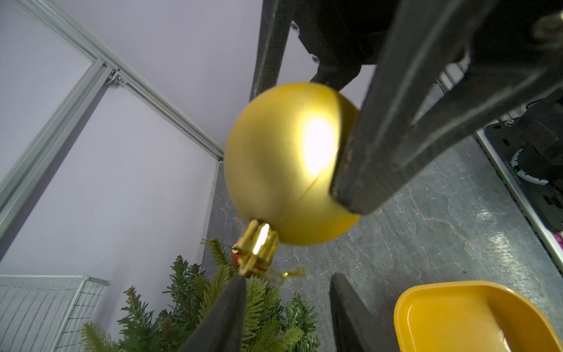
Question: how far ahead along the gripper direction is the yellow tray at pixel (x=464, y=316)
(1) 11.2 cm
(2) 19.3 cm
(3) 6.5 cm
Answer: (1) 11.2 cm

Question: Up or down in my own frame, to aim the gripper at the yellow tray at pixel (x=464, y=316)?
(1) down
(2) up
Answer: (1) down

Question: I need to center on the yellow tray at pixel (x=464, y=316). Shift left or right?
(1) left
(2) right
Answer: (2) right

